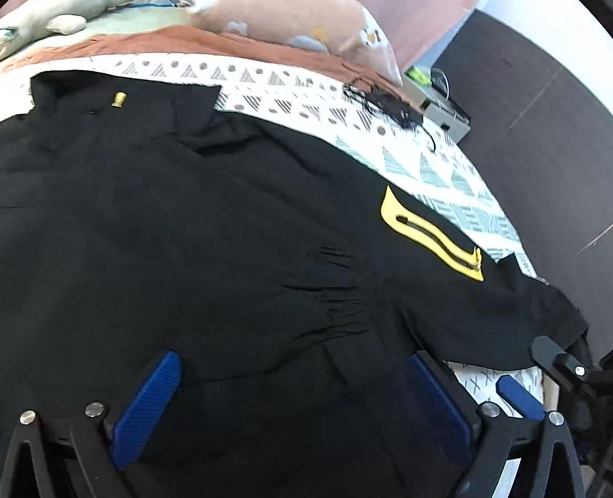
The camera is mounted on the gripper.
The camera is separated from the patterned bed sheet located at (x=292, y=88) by 36.7 cm.
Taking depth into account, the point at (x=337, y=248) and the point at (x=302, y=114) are 20.9 cm apart.
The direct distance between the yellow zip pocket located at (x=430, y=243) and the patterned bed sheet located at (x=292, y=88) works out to 29.6 cm.
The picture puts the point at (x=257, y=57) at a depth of 39.7 cm.
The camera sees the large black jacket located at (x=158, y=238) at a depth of 16.2 cm.
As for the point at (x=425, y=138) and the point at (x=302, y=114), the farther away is the point at (x=425, y=138).
